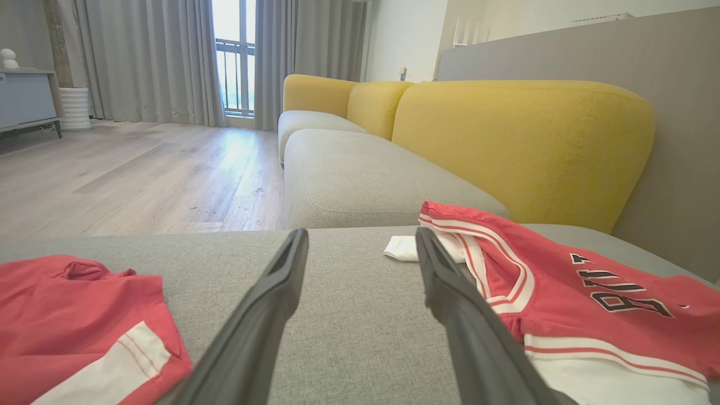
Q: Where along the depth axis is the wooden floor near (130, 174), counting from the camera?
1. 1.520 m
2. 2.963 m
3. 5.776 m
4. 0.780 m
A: 1
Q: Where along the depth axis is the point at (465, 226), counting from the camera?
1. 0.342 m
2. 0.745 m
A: 1
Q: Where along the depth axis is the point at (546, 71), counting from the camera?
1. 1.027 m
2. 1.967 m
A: 1
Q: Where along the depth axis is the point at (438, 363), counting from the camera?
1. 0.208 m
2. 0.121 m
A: 1
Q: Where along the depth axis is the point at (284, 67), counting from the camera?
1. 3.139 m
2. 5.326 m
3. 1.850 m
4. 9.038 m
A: 1
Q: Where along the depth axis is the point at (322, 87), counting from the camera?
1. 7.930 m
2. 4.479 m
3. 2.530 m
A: 3
